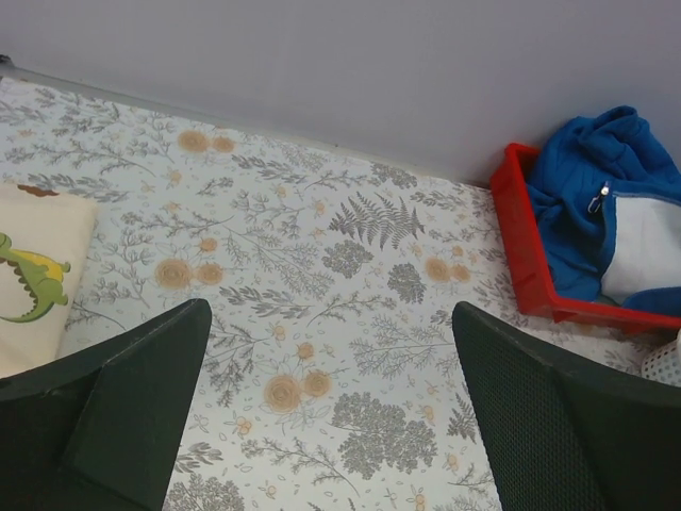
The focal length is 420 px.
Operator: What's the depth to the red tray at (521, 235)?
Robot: 0.62 m
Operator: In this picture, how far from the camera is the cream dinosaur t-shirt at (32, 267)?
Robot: 0.38 m
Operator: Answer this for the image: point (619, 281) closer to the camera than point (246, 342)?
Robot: no
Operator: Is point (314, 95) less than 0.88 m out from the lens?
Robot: yes
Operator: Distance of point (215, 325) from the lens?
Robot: 0.46 m
